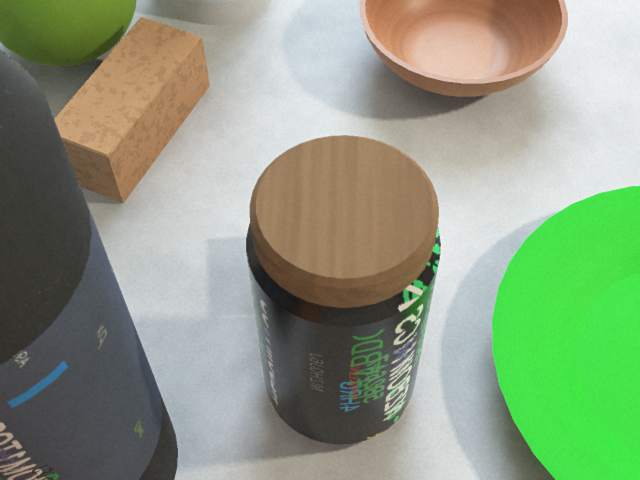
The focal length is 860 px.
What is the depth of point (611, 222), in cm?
38.2
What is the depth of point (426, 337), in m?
0.365
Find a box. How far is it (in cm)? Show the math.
Position in the image: (132, 107)
Opposite edges: (91, 75), (173, 135)
Size in the image = sqrt((173 - 91)^2 + (135 - 75)^2) = 102 px
Physical size: about 4.8 cm
Depth = focal length * physical size / size in the image = 860 * 4.8 / 102 = 40.5 cm
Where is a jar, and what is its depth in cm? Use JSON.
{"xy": [342, 283], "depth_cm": 24.0}
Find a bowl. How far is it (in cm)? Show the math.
Position in the image: (464, 41)
Opposite edges: (373, 48), (557, 48)
Size in the image = 557 - 373 = 184 px
Physical size: about 8.9 cm
Depth = focal length * physical size / size in the image = 860 * 8.9 / 184 = 41.6 cm
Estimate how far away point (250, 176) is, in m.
0.415
